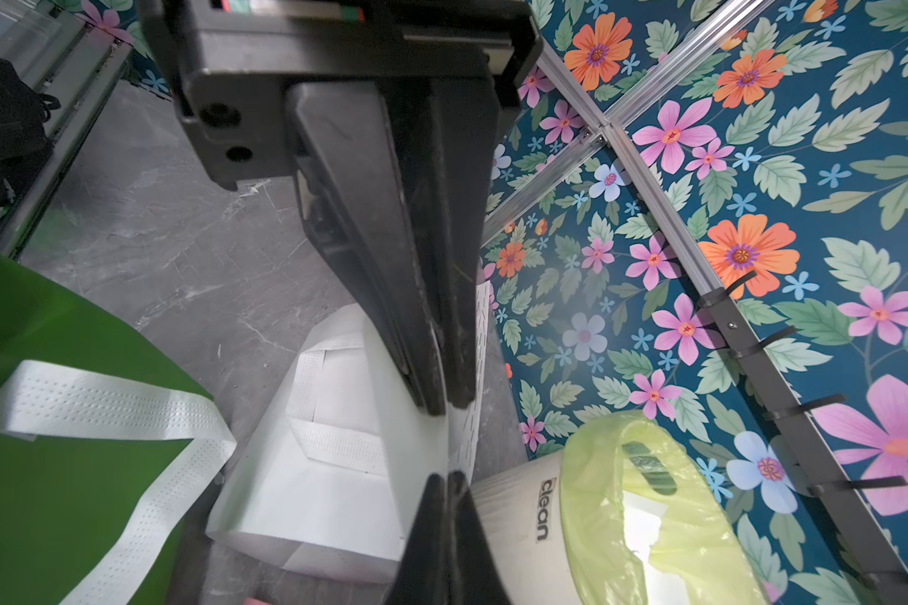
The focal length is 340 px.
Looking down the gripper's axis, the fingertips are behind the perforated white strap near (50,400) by 41 millimeters.
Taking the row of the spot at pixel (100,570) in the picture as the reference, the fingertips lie above it.
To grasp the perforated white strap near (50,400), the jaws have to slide left.
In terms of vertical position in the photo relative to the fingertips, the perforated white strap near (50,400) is further up.
